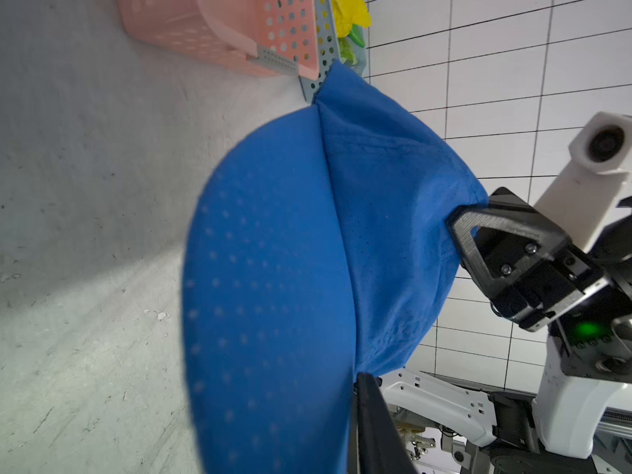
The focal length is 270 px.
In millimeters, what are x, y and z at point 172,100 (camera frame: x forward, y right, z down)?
(251, -132, -118)

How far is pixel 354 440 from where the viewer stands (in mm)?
81

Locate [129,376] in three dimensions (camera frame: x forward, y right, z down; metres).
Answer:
(0.226, -0.155, 0.109)

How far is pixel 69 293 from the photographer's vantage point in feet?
0.614

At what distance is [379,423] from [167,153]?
263 mm

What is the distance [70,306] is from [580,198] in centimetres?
35.5

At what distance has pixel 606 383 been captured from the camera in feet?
0.868

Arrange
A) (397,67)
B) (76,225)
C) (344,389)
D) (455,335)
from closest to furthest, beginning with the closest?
1. (344,389)
2. (76,225)
3. (397,67)
4. (455,335)

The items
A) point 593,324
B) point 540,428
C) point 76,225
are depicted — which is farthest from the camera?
point 540,428

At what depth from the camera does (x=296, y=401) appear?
0.070 metres

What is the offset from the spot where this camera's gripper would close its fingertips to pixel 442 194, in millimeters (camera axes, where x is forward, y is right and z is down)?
(45, 65, -72)

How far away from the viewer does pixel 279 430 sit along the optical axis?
64 mm

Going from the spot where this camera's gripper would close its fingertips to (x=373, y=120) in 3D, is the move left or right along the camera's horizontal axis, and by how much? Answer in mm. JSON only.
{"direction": "right", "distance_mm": 26}

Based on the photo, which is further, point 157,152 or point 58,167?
point 157,152

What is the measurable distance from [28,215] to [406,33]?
0.655 meters

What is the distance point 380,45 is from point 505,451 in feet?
2.402

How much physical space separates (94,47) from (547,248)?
332 millimetres

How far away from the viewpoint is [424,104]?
0.569m

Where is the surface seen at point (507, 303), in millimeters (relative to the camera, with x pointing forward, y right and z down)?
(182, 134, 44)

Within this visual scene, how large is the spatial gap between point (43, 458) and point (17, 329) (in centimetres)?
8.3

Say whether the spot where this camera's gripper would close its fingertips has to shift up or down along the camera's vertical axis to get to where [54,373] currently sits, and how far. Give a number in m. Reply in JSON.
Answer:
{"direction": "down", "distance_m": 0.034}

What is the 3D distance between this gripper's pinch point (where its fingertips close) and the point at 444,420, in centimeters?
44.1

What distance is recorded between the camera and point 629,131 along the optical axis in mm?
151

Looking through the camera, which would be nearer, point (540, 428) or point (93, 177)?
point (93, 177)

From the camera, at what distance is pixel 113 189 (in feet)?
0.686

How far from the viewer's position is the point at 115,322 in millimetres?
214
